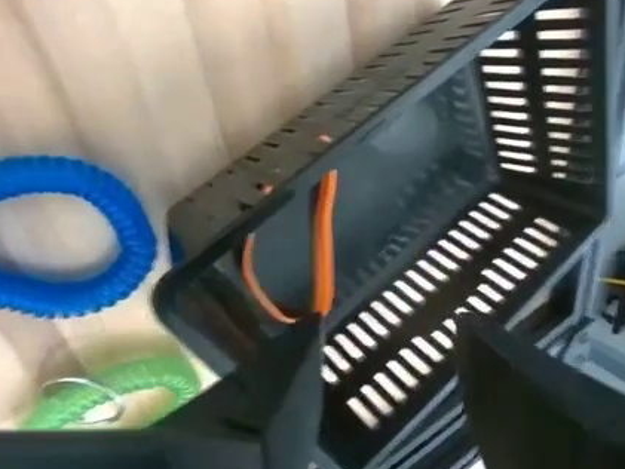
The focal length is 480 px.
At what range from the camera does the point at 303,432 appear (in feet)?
0.282

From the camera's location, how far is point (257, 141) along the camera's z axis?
15.6 centimetres

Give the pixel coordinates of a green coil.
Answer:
[118,394]

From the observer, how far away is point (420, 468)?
27.0 centimetres

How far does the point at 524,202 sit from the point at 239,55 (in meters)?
0.136

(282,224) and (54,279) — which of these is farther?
(282,224)

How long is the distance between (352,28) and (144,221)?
9.0cm

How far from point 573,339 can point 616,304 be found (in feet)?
7.974

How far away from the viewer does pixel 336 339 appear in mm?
197

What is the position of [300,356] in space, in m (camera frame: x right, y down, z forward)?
(-0.002, 0.021, 0.081)

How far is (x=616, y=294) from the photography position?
2.247 metres

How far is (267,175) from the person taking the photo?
126 millimetres

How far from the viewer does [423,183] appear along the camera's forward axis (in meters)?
0.200

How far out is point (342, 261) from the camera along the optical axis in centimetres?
19.3

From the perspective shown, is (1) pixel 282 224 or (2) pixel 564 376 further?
(1) pixel 282 224

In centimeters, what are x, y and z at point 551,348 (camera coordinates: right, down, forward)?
(15.1, 7.1, 28.9)

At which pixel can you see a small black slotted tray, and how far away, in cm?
(474,201), 21.5 cm

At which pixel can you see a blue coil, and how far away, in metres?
(28, 230), 0.132 metres

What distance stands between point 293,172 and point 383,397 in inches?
4.00

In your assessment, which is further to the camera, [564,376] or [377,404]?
[377,404]
